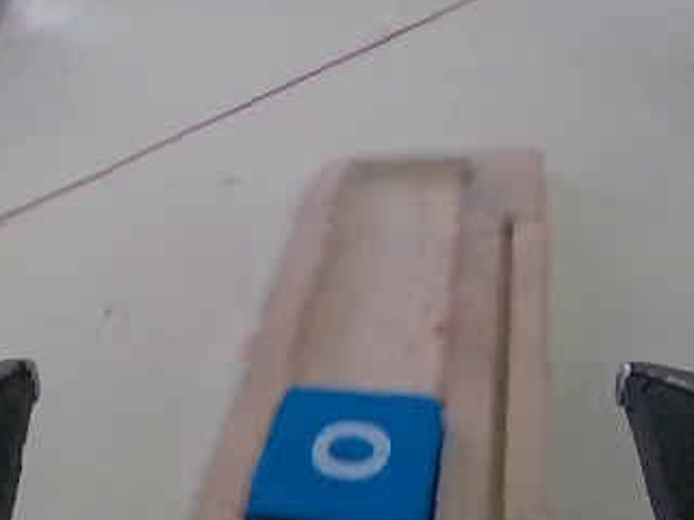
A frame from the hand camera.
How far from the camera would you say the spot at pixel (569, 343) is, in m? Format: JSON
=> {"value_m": 0.181}
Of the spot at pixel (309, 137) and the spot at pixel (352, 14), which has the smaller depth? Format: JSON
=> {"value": "spot at pixel (309, 137)"}
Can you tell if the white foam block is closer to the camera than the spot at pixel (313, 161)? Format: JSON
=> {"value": null}
